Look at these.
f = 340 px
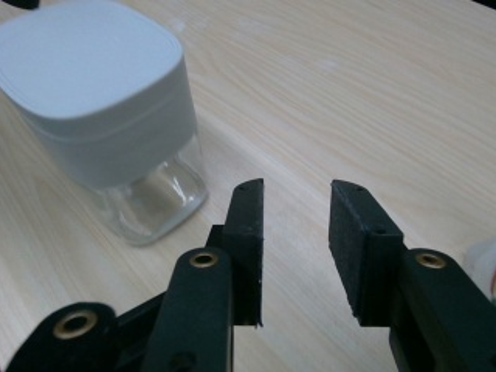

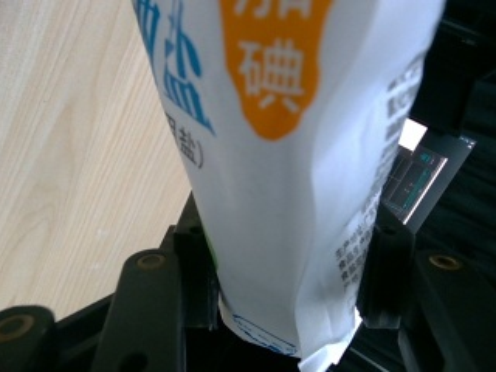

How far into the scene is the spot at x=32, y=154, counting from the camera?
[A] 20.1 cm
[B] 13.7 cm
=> A
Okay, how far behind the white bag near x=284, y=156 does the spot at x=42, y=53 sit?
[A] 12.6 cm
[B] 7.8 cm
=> A
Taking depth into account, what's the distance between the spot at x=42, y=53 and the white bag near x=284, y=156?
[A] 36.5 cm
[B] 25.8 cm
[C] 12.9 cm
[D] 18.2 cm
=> D
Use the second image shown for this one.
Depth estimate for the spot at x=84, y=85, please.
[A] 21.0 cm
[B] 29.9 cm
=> A
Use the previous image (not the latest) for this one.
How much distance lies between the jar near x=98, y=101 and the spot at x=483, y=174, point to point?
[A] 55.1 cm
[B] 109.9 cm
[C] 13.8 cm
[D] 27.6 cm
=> D
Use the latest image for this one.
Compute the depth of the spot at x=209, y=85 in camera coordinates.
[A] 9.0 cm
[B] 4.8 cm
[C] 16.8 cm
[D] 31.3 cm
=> B
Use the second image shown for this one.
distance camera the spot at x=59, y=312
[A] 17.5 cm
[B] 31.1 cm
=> B
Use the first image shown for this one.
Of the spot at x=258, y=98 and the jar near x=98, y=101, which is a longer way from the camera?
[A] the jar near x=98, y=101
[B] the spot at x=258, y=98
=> B
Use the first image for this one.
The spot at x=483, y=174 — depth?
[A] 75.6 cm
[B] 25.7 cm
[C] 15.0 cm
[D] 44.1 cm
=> B
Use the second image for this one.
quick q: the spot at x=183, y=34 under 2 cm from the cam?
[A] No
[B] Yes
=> A
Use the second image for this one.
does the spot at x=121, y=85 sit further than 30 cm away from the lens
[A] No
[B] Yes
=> A
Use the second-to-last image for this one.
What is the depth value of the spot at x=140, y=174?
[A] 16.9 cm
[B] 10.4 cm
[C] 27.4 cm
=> A
